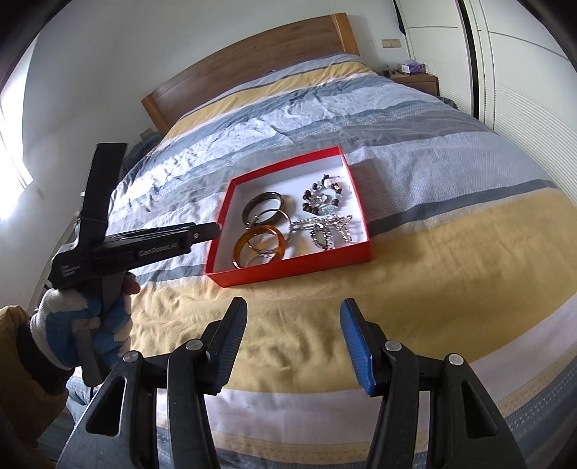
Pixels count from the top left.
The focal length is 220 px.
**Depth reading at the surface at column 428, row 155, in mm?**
That's 309 mm.

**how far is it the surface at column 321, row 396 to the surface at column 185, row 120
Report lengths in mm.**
About 1702 mm apart.

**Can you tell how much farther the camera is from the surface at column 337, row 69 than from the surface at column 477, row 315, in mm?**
It's 868 mm farther away.

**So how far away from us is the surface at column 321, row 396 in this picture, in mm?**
Roughly 163 mm from the viewpoint.

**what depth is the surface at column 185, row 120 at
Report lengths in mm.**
The depth is 1264 mm.

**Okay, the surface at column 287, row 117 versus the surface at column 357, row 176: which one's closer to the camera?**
The surface at column 357, row 176, it seems.

